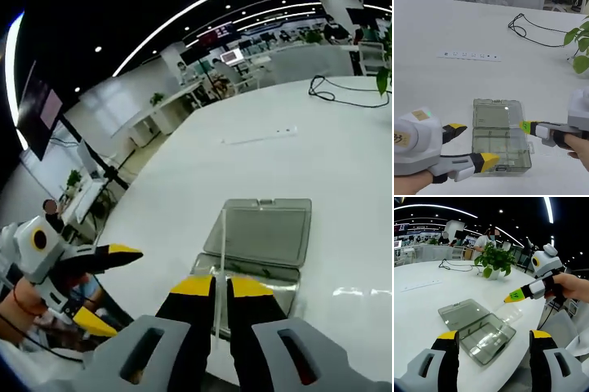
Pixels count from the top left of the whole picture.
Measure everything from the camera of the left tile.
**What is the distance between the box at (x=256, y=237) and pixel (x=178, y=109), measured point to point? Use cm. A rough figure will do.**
approx. 416 centimeters

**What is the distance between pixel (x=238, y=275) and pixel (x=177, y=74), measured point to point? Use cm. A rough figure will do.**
approx. 599 centimeters

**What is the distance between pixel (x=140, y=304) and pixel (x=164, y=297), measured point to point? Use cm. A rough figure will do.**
approx. 8 centimeters

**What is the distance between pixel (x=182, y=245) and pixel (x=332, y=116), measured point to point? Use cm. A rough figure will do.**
approx. 55 centimeters

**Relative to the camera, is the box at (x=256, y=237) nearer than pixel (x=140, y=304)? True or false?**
true

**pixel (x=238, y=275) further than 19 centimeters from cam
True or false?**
true

